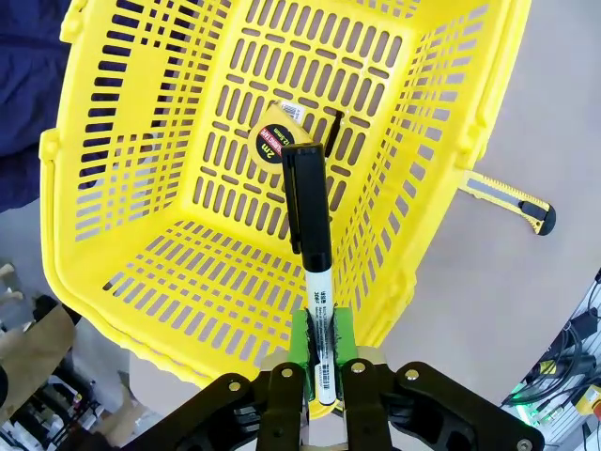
Q1. which one is more distant the slim white marker at <319, 301> or point <38, 427>
A1. point <38, 427>

Q2. Distance, the basket at <123, 141> to the slim white marker at <319, 301>, in metres?
A2. 0.222

Q3. Identify the one closer to the camera: point <93, 97> or the basket at <123, 141>.
A3. point <93, 97>

Q4. Which object, point <217, 373> or point <299, 43>, has more distance to the camera?
A4. point <299, 43>

Q5. How far off is point <579, 282> from whoever took this picture, in metres?
A5. 0.336

Q6. What's the distance from my viewpoint to point <577, 363>, in metres?
A6. 0.489

